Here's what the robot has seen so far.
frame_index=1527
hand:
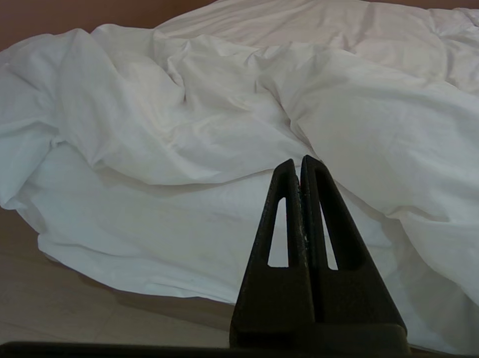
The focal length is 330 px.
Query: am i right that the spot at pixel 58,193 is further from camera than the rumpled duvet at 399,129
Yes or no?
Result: Yes.
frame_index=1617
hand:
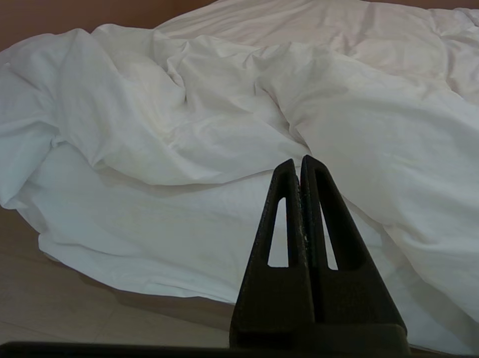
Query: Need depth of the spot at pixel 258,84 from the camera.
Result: 57.0 cm.
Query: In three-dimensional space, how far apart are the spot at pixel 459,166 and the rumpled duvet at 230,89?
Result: 36.2 cm.
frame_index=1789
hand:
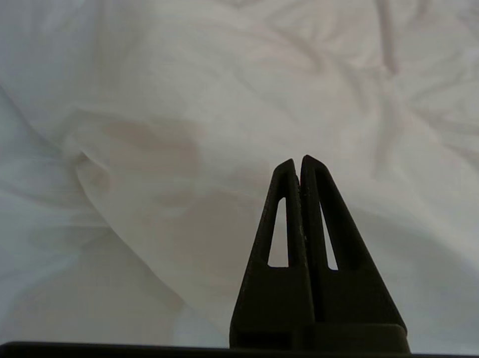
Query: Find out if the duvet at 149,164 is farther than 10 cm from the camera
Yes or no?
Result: Yes.
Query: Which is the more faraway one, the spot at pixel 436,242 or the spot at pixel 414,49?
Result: The spot at pixel 414,49.
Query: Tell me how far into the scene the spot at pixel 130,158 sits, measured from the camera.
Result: 18.1 cm.
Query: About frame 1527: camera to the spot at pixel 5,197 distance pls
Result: 63.1 cm.
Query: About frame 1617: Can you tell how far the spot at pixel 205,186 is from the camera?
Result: 54.3 cm.
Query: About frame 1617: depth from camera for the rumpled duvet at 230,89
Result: 54.8 cm.
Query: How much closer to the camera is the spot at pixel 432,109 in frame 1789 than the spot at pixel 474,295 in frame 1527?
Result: 16.3 cm.
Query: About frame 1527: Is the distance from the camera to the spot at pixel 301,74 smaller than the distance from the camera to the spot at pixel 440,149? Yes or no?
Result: No.
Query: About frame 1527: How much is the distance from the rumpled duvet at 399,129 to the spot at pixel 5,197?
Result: 68.0 cm.
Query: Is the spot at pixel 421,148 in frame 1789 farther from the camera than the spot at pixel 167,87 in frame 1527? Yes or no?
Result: No.
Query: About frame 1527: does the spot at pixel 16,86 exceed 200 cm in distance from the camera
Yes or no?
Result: No.
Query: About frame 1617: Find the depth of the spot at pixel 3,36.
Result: 142.1 cm.
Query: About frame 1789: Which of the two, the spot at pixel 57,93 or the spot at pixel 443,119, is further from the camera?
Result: The spot at pixel 443,119.
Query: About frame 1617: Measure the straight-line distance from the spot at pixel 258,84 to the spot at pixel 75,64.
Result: 30.2 cm.
